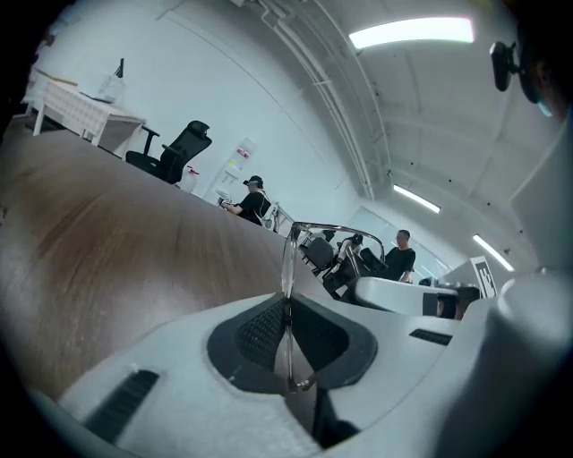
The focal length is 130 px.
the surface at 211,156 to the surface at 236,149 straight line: 0.39 m
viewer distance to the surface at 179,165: 1.11 m
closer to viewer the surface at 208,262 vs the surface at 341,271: The surface at 208,262
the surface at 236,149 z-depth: 1.81 m
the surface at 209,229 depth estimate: 0.39 m
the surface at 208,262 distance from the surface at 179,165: 1.44 m
